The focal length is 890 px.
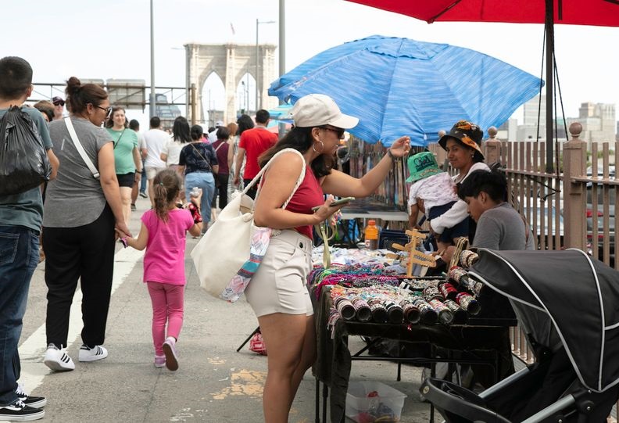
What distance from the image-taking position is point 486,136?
940 centimetres

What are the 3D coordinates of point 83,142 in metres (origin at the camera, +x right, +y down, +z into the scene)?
(-1.67, -0.51, 6.56)

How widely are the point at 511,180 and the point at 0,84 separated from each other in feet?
13.2

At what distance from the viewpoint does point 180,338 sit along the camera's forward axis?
7992 millimetres

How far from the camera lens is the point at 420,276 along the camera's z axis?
5863 millimetres

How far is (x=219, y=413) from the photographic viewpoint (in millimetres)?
5844

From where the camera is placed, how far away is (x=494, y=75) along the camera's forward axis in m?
8.41

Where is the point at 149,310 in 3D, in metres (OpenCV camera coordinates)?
(-1.66, 1.02, 9.20)

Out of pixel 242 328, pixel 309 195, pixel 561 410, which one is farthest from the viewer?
pixel 242 328

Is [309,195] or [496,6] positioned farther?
[496,6]

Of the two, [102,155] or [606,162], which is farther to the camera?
[102,155]

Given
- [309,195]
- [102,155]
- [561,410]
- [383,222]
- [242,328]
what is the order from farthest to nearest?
1. [383,222]
2. [242,328]
3. [102,155]
4. [309,195]
5. [561,410]

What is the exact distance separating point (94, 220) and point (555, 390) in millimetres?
3955

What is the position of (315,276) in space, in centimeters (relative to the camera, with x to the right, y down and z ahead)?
(4, 44, 599)

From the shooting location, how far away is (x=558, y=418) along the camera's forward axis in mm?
3549

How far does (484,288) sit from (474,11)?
338 centimetres

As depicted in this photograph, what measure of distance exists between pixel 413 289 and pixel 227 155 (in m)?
11.6

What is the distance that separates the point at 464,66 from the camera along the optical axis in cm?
867

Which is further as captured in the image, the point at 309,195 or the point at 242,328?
the point at 242,328

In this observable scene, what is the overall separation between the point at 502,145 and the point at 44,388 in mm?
4167

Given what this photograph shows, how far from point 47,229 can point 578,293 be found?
429 centimetres

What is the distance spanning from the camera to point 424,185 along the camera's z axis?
6.97 meters

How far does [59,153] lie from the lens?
21.5 ft
